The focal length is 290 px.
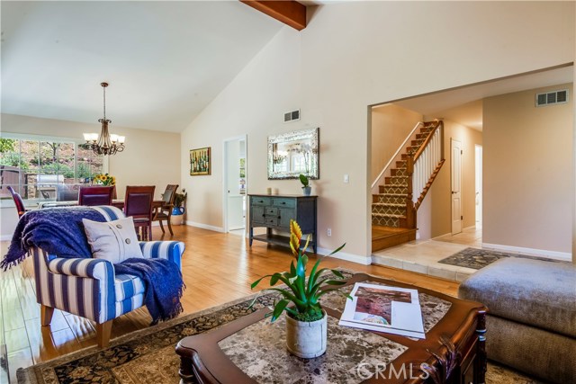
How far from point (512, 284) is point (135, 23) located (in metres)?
5.21

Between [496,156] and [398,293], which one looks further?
[496,156]

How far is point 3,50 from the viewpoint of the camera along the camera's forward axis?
4.05 meters

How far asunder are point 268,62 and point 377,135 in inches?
97.4

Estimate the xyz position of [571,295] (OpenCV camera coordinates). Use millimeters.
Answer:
(1497, 545, 1543)

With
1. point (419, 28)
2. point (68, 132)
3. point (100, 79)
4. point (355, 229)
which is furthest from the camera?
point (68, 132)

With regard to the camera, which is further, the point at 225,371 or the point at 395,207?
the point at 395,207

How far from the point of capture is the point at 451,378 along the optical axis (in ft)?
3.81

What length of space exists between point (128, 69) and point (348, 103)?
12.5ft

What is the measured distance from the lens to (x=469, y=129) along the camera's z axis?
6.83 meters

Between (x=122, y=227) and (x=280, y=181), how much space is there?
10.1ft

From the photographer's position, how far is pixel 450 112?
5.64 meters

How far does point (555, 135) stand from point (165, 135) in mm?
7883

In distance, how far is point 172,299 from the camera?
7.39 feet

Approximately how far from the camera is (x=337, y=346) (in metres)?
1.11

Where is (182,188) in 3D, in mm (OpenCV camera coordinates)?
(-2880, -98, 7973)

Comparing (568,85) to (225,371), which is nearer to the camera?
(225,371)

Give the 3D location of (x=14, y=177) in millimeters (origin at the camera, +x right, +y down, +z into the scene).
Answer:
(-5288, -279, 5668)

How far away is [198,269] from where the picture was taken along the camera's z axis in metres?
3.77

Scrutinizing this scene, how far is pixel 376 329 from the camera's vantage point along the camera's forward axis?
1209mm

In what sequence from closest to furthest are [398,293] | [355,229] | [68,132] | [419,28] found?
[398,293], [419,28], [355,229], [68,132]

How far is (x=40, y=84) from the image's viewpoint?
195 inches

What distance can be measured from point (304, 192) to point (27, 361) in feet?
11.3
